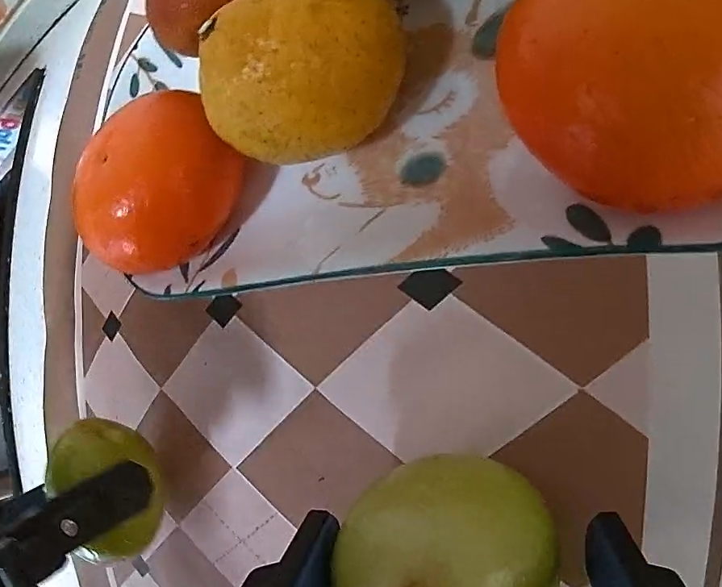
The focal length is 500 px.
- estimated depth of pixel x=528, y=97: 3.4 inches
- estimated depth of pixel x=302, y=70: 4.4 inches
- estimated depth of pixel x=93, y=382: 9.2 inches
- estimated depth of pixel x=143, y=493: 6.2 inches
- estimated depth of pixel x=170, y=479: 7.8 inches
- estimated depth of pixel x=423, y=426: 5.6 inches
